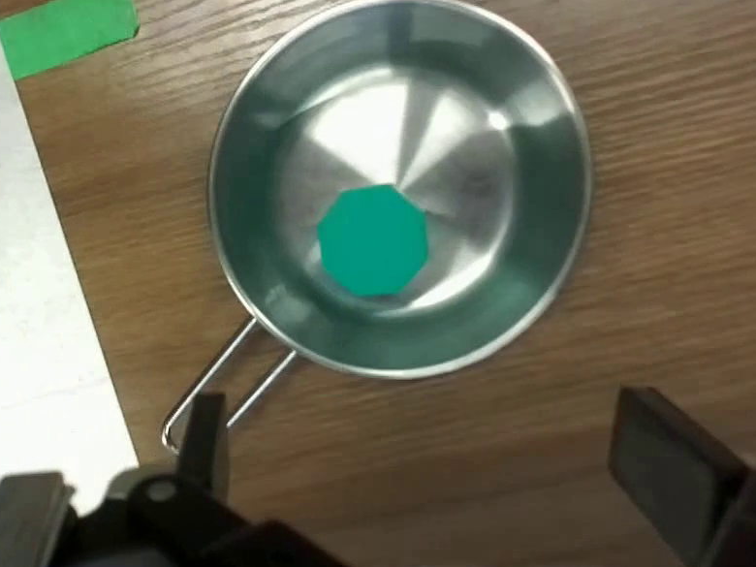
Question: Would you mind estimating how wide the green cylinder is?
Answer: The width of the green cylinder is 4.4 cm.

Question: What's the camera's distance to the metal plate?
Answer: Looking through the camera, the metal plate is about 28.2 cm away.

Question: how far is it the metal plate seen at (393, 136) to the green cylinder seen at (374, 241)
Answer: The distance separating the metal plate and the green cylinder is roughly 4.2 cm.

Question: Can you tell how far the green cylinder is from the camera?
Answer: Along the camera's viewing axis, the green cylinder is 29.1 cm out.

